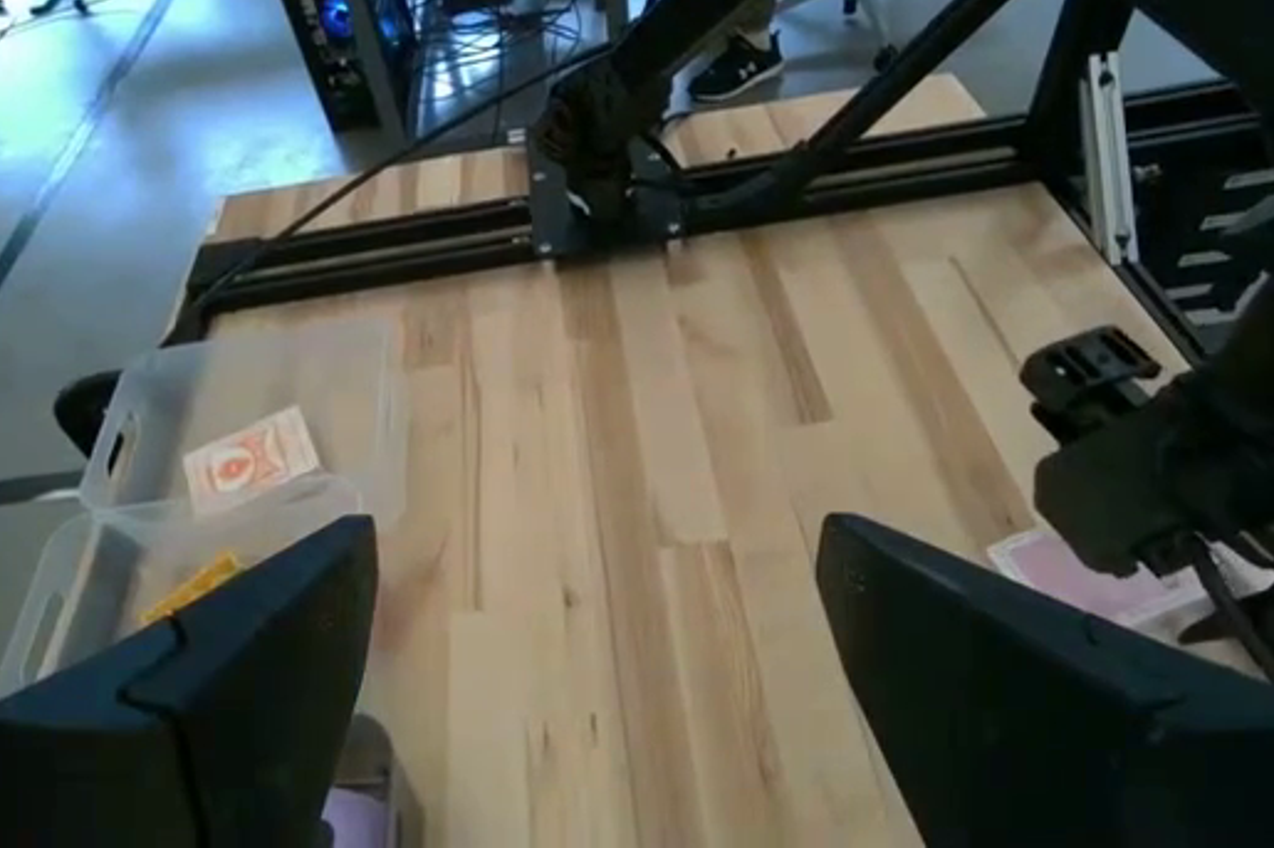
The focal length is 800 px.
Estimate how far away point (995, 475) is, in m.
0.492
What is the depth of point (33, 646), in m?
0.448
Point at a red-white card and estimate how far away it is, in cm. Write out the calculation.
Position in the image: (253, 461)
Opposite edges: (188, 489), (308, 436)
Apparent size = √((308 - 188)² + (489 - 436)²) = 131 px
True size ≈ 9.0 cm
Distance from the camera = focal length · true size / apparent size = 800 · 9.0 / 131 = 55.0 cm
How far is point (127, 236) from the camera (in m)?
2.479
